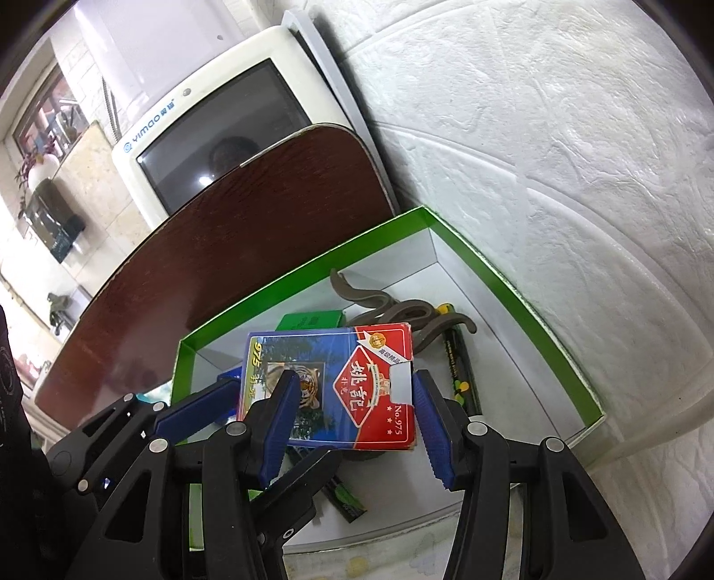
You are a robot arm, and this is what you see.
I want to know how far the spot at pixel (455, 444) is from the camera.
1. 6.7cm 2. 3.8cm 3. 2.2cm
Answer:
1
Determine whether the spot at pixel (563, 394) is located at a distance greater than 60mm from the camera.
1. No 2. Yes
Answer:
2
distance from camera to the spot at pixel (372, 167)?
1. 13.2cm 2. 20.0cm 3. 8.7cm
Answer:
2
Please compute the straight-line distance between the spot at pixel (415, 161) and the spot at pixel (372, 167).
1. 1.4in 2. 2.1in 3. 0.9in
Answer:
1
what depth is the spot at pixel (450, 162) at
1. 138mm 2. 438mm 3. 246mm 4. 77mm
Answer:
1
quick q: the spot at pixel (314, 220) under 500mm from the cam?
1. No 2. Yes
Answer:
2
